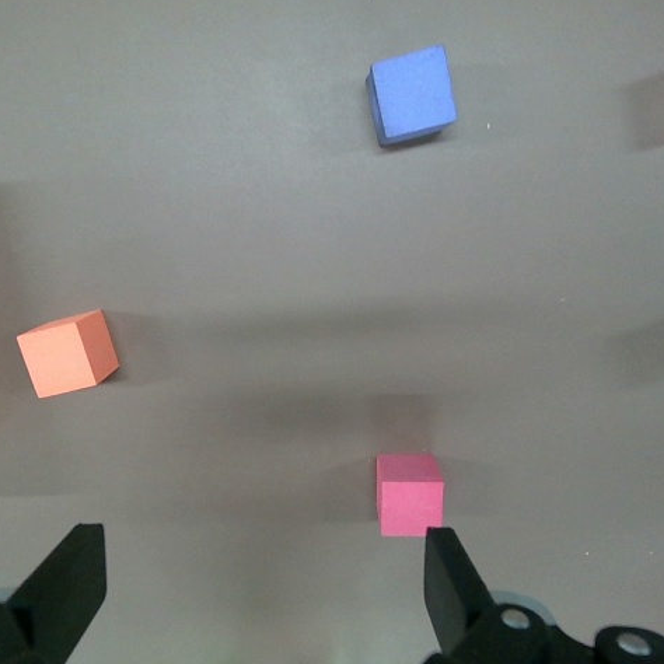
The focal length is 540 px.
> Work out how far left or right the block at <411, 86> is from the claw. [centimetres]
10 cm to the right
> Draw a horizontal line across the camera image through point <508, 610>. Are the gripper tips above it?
yes
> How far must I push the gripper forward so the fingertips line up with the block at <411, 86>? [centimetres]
approx. 29 cm
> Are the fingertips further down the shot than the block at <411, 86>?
yes
